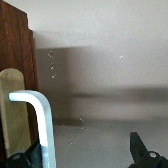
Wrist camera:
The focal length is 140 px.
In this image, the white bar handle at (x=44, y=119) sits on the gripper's left.
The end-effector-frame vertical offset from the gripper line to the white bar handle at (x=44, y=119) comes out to 3.6 cm up.
